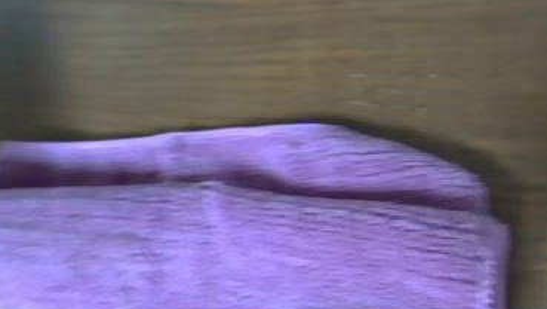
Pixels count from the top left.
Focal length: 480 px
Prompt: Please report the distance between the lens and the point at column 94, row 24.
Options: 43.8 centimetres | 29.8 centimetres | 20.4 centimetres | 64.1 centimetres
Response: 29.8 centimetres

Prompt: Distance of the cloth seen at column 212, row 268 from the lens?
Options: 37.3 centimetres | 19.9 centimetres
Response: 19.9 centimetres

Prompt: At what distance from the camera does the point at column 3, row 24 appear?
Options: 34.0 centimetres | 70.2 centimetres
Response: 34.0 centimetres

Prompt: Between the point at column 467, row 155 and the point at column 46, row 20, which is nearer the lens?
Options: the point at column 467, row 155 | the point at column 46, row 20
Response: the point at column 467, row 155

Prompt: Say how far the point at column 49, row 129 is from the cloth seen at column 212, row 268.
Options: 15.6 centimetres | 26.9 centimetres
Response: 15.6 centimetres

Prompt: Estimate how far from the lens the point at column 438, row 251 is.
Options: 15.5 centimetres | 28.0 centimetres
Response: 15.5 centimetres

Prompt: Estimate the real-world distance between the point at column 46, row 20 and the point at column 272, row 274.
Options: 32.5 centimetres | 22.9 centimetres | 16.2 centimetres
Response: 22.9 centimetres

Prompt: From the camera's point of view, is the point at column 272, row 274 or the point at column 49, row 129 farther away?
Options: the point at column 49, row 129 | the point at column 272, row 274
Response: the point at column 49, row 129

